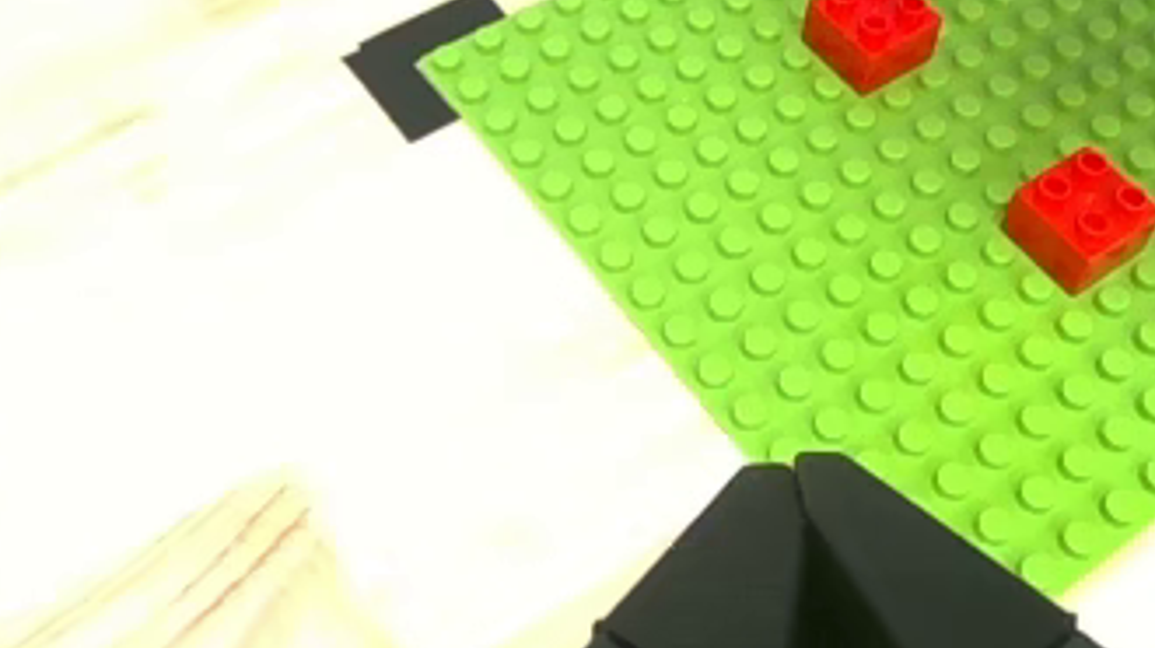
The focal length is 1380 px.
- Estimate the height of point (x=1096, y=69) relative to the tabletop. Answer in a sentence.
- It's 0.0 cm up.
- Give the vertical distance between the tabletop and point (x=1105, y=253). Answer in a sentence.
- Its height is 1.8 cm.
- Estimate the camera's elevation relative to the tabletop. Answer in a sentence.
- It's 33.2 cm up.
